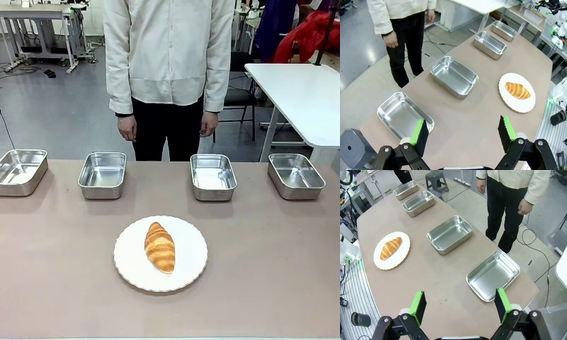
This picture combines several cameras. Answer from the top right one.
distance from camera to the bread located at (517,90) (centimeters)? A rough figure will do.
55 cm

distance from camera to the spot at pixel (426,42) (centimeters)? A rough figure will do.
196 cm

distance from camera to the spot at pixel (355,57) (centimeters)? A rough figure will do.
160 cm

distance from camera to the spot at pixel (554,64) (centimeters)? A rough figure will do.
180 cm

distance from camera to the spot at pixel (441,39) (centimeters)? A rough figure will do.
204 cm

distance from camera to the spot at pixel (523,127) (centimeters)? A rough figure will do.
50 cm

